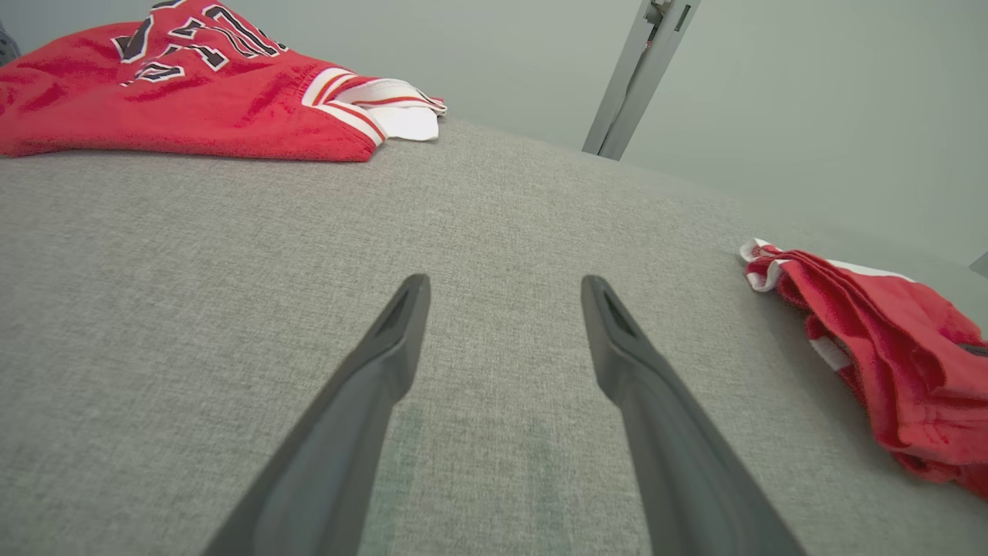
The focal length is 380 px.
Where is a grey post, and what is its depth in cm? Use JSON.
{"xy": [641, 69], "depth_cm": 58.8}
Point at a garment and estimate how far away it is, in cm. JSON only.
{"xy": [888, 347], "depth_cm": 16.4}
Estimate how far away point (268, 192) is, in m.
0.205
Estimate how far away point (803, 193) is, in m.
0.713
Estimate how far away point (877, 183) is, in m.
0.692
